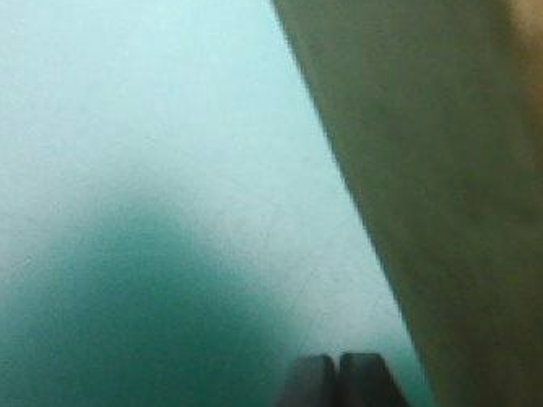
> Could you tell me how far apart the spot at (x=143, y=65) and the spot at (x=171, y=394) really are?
about 16.7 centimeters
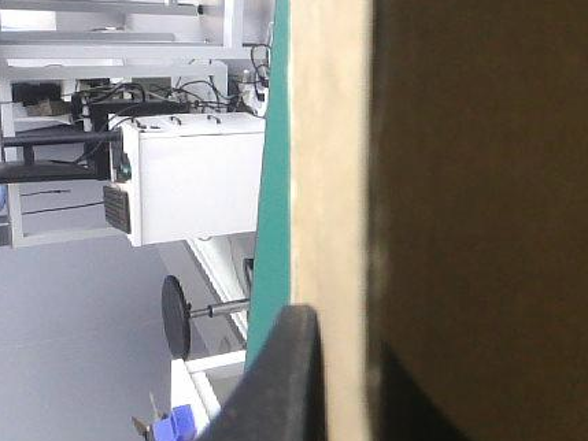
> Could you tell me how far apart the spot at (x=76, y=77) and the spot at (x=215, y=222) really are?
about 87.1 centimeters
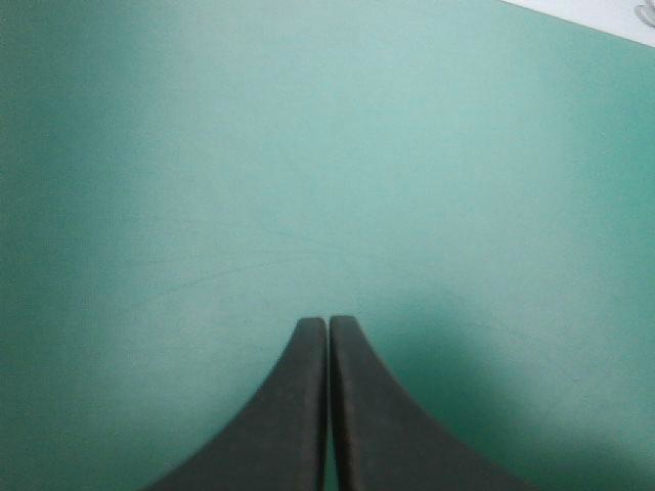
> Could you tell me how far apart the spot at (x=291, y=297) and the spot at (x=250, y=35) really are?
about 21.6 centimeters
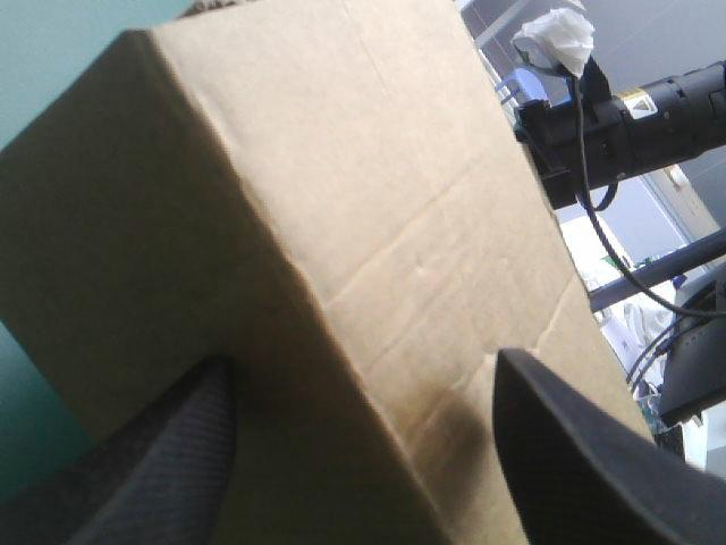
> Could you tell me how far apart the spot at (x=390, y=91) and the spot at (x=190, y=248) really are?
about 7.0 centimeters
